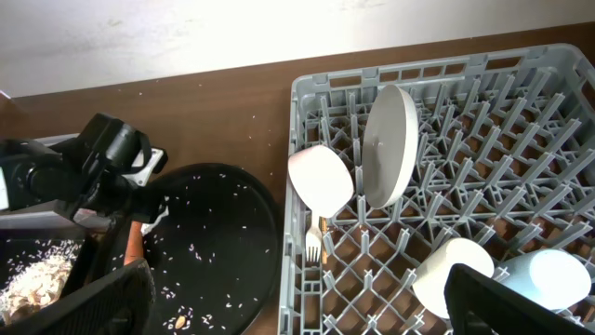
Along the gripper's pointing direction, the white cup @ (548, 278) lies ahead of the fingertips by 7 in.
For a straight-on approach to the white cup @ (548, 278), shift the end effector 11 in right and 7 in down.
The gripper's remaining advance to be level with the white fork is 13 in.
